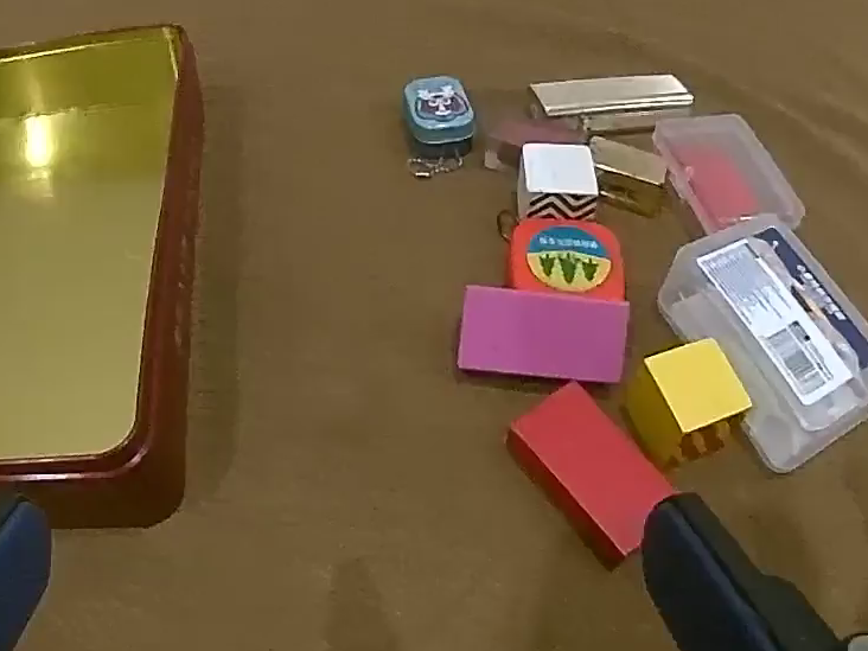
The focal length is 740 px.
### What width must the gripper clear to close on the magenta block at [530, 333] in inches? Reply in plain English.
The true width of the magenta block at [530, 333] is 1.1 inches.

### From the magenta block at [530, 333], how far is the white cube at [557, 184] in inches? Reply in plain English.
The direct distance between the magenta block at [530, 333] and the white cube at [557, 184] works out to 2.4 inches.

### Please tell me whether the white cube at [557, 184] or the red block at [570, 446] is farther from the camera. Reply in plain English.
Between the white cube at [557, 184] and the red block at [570, 446], the greater distance from the camera belongs to the white cube.

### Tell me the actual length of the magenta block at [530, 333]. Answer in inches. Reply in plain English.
The estimated length of the magenta block at [530, 333] is 2.1 inches.

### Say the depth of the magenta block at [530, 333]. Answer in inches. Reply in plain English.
From the viewpoint of this photo, the magenta block at [530, 333] is 9.2 inches away.

